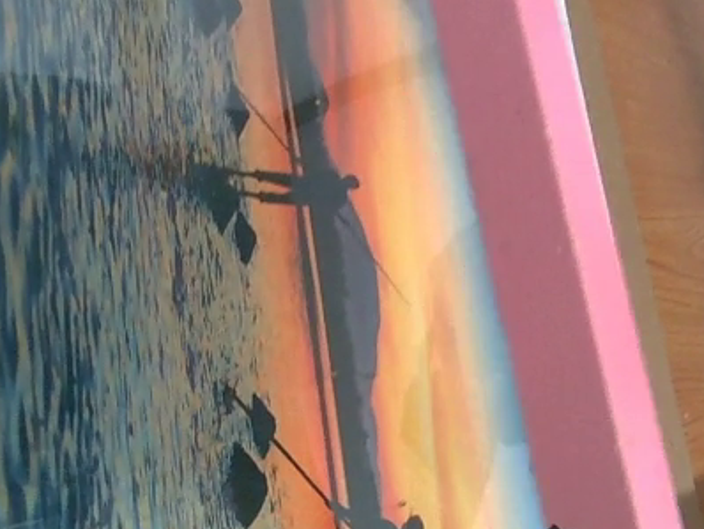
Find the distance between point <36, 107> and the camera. Around 17.9 centimeters.
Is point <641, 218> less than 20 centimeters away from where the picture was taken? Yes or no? no
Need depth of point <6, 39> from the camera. 18.0 centimeters from the camera.
